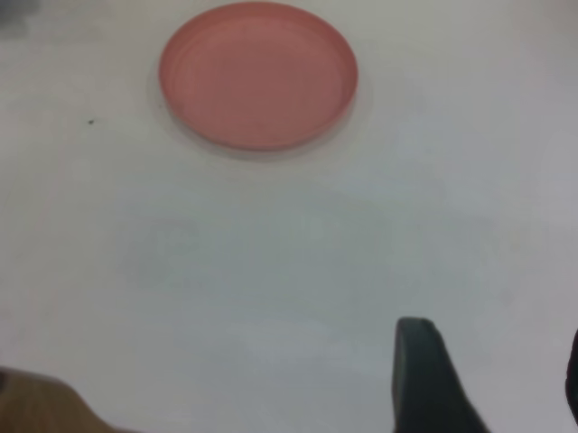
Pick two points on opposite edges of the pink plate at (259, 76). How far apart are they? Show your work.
True size ≈ 20.1 cm
Opposite edges: (159, 72), (356, 80)
Apparent size = √((356 - 159)² + (80 - 72)²) = 197 px
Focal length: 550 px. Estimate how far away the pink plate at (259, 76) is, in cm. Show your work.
Depth = focal length × true size / apparent size = 550 × 20.1 / 197 = 56.1 cm
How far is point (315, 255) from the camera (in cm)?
47.6
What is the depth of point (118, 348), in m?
0.429
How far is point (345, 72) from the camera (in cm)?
57.3
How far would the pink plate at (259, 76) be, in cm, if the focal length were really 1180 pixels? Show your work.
Depth = focal length × true size / apparent size = 1180 × 20.1 / 197 = 120.4 cm
